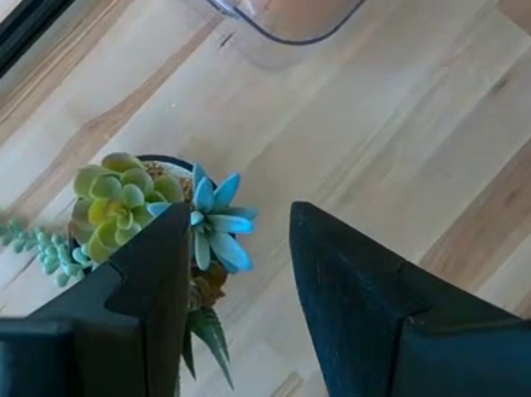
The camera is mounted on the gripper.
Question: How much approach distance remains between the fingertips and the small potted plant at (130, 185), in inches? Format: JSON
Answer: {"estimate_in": 5.6}

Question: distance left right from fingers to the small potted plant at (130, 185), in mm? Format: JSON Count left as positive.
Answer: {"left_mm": 52}

